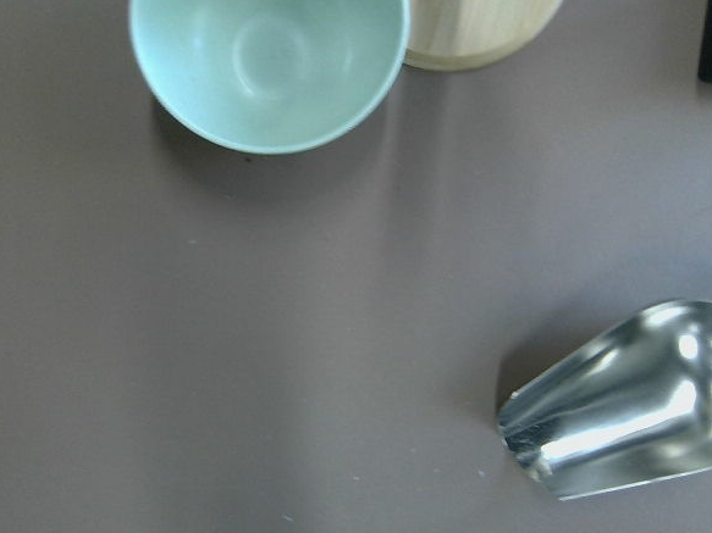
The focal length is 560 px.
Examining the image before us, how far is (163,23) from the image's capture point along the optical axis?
28.7 cm

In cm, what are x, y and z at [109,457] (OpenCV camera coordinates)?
(-14.3, 11.1, 32.8)

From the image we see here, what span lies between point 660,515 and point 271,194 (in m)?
0.302

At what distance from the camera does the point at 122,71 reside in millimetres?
316

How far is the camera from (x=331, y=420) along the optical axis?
0.332m

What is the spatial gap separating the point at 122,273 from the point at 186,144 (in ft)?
0.270

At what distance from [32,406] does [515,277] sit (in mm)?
289

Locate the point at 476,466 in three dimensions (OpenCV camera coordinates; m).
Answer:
(0.072, 0.119, 0.336)

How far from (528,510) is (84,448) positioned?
263 millimetres

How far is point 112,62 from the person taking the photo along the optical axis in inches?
12.43

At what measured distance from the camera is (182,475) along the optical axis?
1.085 ft

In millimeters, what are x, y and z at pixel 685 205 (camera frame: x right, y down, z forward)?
(195, -36, 332)

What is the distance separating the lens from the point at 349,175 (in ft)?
1.063

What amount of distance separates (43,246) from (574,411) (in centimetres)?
31.0

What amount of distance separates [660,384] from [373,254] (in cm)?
17.2

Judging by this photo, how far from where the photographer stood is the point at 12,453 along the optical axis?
1.071ft

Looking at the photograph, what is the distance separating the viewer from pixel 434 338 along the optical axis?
331 millimetres

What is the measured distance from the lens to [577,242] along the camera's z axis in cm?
33.1
